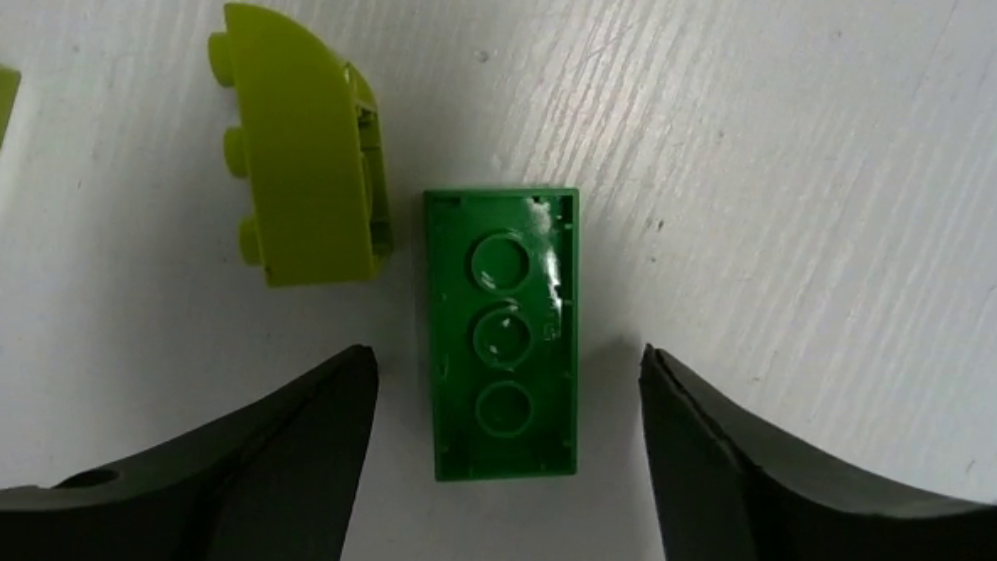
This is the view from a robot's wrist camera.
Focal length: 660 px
Measured along the approach axis, the fingertips are short of the dark green lego located at <502, 246> by 1.3 cm.
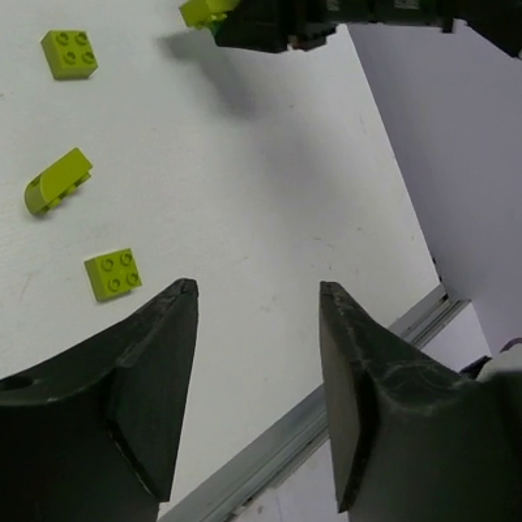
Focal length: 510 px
Measured along the approach axis, the fingertips are short of the green lego located at <111, 272> by 14.2 cm.
